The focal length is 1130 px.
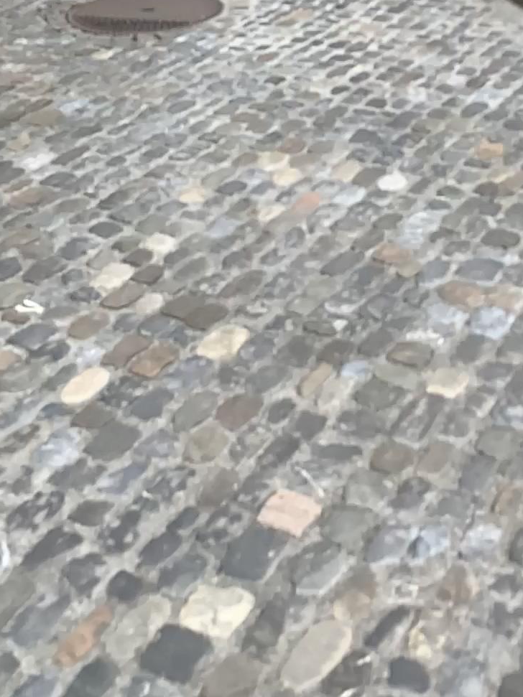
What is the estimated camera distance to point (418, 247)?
299 cm

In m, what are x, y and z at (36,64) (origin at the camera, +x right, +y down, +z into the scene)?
(-0.91, -1.14, 4.42)

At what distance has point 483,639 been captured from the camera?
73.5 inches

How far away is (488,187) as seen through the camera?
10.8 ft

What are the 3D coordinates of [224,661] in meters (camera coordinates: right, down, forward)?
(-0.06, 0.49, 1.85)

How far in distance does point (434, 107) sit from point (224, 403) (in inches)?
71.9

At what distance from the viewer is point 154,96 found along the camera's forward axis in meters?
4.02

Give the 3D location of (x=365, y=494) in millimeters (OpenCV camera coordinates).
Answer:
(195, 272, 2170)

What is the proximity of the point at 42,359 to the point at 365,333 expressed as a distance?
747 mm

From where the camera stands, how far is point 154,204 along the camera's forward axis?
10.7 feet

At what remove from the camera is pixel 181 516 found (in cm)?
214

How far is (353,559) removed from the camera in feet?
6.66

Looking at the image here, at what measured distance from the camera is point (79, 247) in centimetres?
305

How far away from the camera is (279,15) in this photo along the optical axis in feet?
15.5
